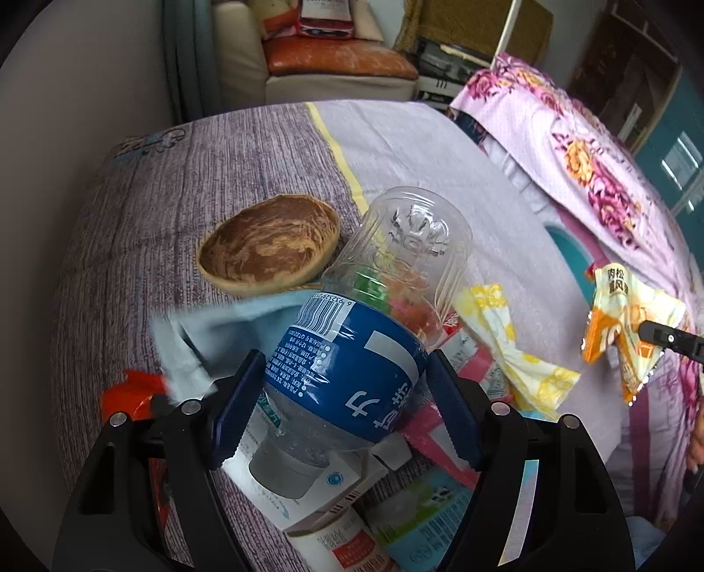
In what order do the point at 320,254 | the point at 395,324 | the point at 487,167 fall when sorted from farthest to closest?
the point at 487,167 > the point at 320,254 > the point at 395,324

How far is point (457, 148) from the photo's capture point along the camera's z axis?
33.9 centimetres

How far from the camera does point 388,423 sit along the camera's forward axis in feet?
0.31

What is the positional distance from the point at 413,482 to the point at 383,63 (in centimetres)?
124.6

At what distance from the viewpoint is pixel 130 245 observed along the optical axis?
19.3cm

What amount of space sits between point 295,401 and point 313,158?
259 millimetres

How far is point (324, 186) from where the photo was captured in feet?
0.82

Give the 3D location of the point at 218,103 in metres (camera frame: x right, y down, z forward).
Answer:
(-0.456, -0.665, 0.738)

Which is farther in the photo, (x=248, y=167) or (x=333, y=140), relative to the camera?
(x=333, y=140)

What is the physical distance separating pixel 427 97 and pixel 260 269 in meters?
1.55

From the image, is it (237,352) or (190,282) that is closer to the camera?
(237,352)

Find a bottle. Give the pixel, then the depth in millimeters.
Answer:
[352, 352], 91 millimeters

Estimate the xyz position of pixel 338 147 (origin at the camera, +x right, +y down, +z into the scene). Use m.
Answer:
(-0.007, -0.163, 0.287)

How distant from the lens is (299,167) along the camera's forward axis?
0.864 feet

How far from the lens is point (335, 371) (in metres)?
0.09

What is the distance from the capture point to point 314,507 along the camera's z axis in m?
0.11

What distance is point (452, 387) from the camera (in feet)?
0.28

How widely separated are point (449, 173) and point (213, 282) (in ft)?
0.96
